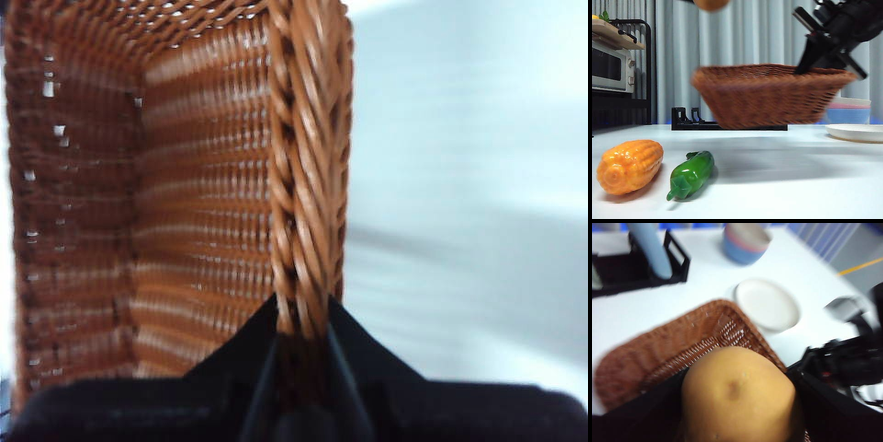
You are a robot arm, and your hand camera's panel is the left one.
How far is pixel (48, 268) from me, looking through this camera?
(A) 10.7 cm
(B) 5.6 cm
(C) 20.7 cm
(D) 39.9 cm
C
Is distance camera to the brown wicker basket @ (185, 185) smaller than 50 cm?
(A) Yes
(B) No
A
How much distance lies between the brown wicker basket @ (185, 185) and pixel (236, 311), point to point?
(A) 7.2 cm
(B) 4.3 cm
A
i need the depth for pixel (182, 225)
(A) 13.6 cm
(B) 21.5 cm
B
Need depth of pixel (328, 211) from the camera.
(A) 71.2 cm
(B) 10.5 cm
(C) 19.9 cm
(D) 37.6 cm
B
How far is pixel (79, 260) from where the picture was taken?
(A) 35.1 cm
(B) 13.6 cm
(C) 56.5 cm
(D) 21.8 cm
D
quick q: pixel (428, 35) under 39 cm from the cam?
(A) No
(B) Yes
B
